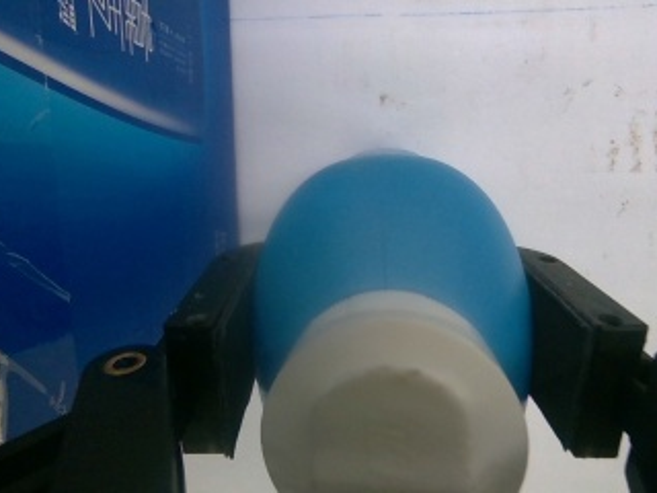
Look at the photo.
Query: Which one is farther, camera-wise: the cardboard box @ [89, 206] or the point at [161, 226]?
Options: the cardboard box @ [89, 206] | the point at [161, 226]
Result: the point at [161, 226]
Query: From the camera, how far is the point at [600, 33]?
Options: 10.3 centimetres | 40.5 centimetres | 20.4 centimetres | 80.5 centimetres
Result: 20.4 centimetres
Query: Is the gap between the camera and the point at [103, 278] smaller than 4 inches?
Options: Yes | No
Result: No
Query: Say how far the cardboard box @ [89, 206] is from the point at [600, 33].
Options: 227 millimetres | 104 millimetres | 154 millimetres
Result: 227 millimetres
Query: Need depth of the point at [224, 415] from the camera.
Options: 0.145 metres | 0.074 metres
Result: 0.074 metres
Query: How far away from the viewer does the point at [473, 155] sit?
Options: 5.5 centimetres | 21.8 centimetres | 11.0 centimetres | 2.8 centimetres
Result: 21.8 centimetres
